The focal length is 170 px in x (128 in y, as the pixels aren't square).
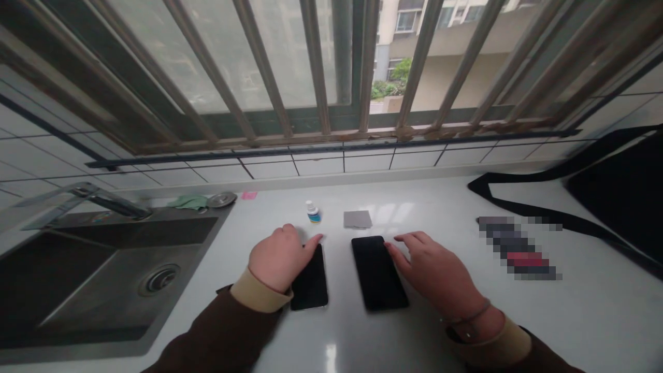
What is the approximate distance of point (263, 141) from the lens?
0.442m

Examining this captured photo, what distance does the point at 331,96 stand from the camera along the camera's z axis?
487mm

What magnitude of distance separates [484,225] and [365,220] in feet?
0.928

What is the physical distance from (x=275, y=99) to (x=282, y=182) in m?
0.303

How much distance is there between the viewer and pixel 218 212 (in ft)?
1.666

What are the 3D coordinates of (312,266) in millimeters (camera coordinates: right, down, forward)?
(-48, 213, 336)

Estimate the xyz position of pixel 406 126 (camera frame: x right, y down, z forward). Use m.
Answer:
(0.183, -0.214, 0.435)

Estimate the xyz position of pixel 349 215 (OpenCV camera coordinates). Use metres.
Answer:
(0.036, 0.105, 0.466)

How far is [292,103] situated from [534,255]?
764 millimetres

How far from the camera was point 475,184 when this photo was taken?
0.520 m

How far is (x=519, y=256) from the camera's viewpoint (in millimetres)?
348

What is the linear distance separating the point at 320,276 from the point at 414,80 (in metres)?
0.571

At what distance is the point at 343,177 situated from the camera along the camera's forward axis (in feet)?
1.822

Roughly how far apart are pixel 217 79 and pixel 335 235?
51.5 centimetres

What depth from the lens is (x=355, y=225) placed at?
43.8cm

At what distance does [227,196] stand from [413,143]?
60.5 cm

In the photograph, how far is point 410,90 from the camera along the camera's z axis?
1.207ft

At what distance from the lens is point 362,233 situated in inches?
16.39

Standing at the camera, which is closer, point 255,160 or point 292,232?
point 292,232
